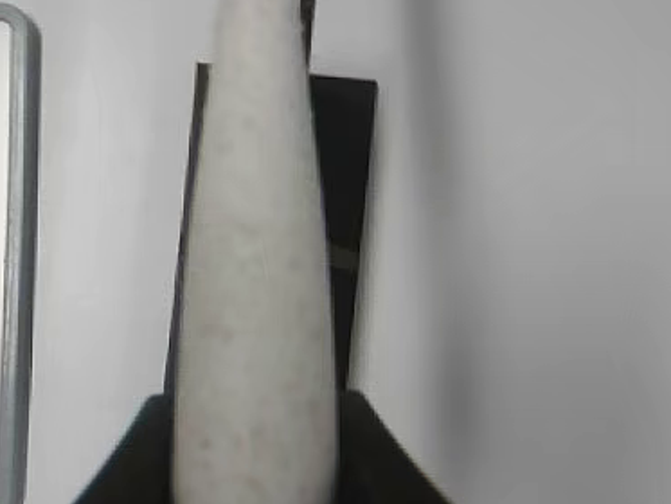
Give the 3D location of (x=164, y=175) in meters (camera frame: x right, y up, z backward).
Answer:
(-0.074, 0.033, -0.377)

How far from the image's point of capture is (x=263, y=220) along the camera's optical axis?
0.312ft

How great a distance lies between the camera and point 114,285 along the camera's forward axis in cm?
37.5

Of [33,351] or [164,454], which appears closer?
[164,454]

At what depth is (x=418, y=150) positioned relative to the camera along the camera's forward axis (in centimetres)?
38.2

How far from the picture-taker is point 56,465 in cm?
37.2

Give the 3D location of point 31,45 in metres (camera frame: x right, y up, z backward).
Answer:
(-0.129, 0.088, -0.371)

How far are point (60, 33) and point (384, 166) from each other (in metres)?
0.150

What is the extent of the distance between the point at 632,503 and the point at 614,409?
0.040 meters

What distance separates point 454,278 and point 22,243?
18.5 centimetres

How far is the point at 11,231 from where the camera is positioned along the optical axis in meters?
0.366

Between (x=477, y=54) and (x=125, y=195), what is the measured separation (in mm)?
162

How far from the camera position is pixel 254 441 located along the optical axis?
85mm

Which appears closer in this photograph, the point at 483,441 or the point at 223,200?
the point at 223,200

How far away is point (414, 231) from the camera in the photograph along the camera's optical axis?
0.382m

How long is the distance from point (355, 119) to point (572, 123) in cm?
9.2

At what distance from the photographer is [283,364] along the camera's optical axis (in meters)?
0.089

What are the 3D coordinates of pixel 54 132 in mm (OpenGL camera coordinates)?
(-121, 52, -374)

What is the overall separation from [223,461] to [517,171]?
317 millimetres

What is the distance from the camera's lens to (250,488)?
0.084 m

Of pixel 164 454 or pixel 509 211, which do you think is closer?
pixel 164 454
